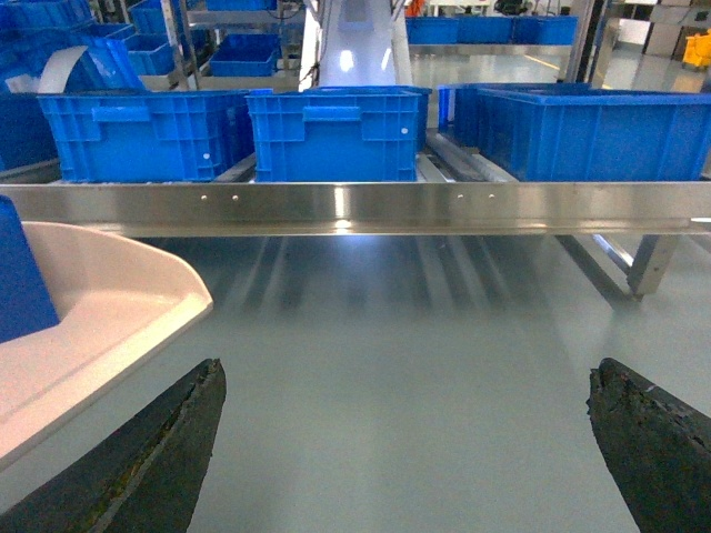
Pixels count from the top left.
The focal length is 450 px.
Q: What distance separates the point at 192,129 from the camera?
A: ~0.847 meters
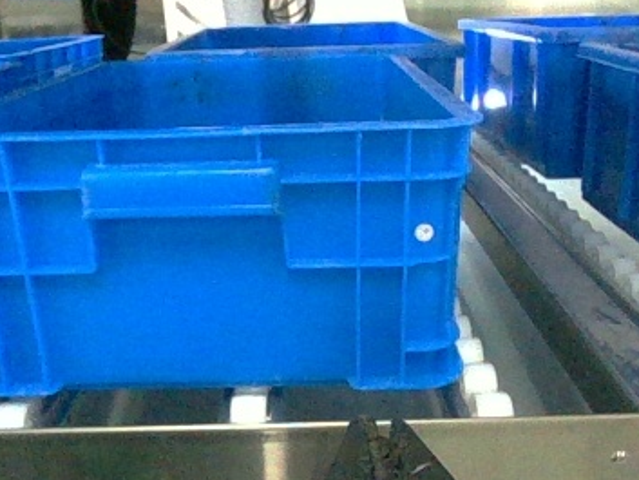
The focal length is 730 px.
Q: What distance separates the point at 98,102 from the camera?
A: ~0.736 meters
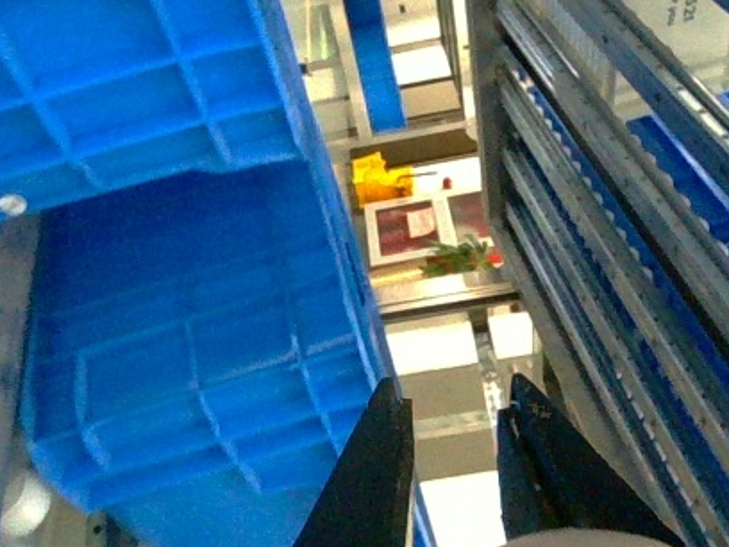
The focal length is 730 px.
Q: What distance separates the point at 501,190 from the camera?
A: ~1.400 meters
